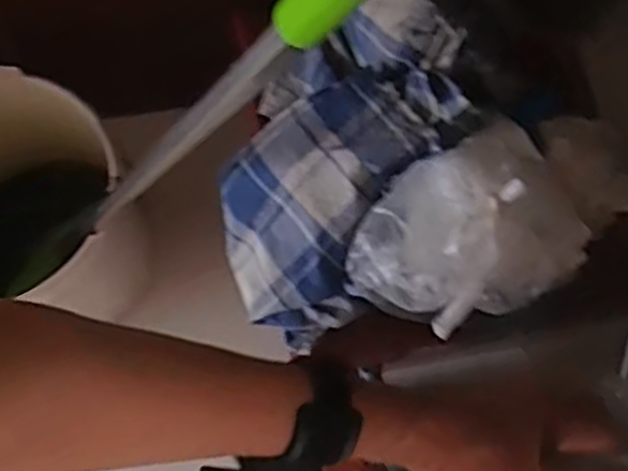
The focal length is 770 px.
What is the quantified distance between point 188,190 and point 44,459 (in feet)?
3.153

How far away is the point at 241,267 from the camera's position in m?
0.744

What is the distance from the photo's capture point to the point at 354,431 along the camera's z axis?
379mm

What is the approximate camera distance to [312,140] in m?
0.697

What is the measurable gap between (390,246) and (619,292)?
1.256 feet

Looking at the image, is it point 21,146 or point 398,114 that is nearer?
point 398,114

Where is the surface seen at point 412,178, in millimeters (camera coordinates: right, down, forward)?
(84, -49, 657)

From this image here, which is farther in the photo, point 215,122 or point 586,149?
point 586,149

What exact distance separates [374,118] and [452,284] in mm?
166

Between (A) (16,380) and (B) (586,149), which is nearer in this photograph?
(A) (16,380)

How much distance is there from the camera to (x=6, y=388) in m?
0.265

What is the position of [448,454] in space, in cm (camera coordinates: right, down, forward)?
(7.0, 11.3, 39.7)

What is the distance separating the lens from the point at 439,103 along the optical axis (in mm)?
673

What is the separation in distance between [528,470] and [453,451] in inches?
1.65

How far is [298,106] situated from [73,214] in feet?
1.985

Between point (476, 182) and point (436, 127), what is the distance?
0.079 m

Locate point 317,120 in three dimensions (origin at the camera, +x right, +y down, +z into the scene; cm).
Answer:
(0.3, -10.5, 70.3)

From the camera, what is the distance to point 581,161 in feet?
2.352

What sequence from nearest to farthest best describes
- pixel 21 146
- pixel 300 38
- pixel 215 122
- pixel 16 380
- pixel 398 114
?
pixel 16 380 → pixel 300 38 → pixel 215 122 → pixel 398 114 → pixel 21 146

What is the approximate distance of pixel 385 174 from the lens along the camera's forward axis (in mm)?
683

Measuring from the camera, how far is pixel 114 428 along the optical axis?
31.2 cm

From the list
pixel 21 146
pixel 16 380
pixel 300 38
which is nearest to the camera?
pixel 16 380

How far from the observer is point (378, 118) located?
68.2 cm
